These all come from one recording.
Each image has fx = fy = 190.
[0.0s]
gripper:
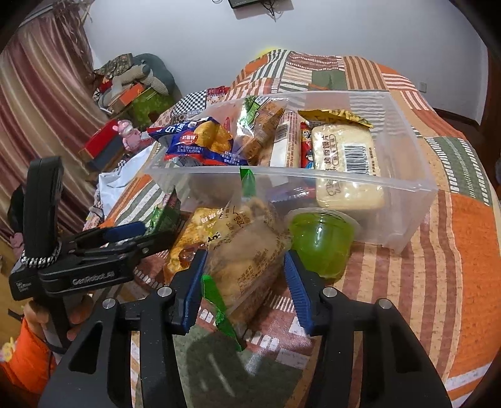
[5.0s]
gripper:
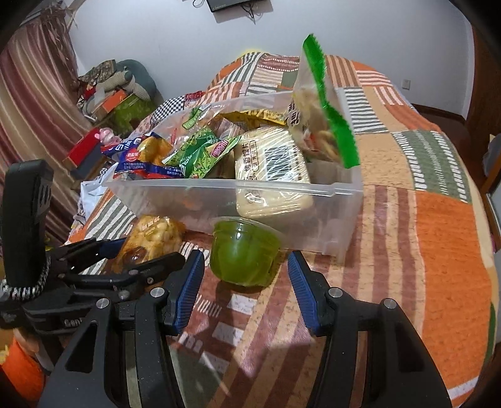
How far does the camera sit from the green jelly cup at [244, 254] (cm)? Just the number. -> 12.2
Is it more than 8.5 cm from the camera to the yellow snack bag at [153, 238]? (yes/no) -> Yes
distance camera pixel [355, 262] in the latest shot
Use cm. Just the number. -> 12.5
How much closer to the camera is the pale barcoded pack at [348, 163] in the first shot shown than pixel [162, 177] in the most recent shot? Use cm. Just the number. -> 4.4
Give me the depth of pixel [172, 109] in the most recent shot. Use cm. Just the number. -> 90.0
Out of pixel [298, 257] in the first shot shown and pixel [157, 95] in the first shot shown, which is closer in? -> pixel [298, 257] in the first shot shown
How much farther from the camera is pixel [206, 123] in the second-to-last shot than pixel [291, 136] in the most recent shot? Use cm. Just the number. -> 3.1
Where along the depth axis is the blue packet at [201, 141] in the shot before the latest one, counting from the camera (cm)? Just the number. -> 16.3
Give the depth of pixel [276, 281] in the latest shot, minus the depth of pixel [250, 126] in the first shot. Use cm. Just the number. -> -4.2
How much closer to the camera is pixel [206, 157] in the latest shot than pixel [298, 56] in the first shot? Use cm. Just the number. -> 36.0
